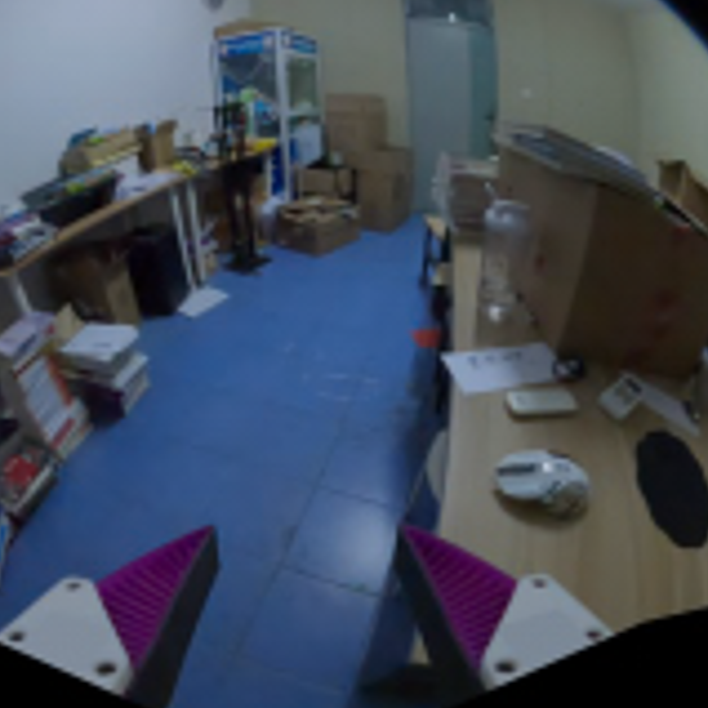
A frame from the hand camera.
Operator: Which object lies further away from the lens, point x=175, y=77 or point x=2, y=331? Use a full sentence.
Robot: Of point x=175, y=77 and point x=2, y=331, the camera is farther from point x=175, y=77.
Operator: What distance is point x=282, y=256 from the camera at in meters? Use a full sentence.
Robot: The range from the camera to point x=282, y=256 is 2.70 m.
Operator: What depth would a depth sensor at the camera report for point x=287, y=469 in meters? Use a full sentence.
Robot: In this image, the depth of point x=287, y=469 is roughly 1.26 m.
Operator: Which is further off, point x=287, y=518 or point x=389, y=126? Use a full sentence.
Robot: Comparing how far point x=287, y=518 and point x=389, y=126 are from the camera, the farther is point x=389, y=126.
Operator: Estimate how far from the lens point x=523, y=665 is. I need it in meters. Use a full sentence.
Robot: Point x=523, y=665 lies at roughly 0.06 m from the camera.
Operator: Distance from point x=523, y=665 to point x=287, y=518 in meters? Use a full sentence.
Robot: The 3D distance between point x=287, y=518 and point x=523, y=665 comes to 1.16 m.
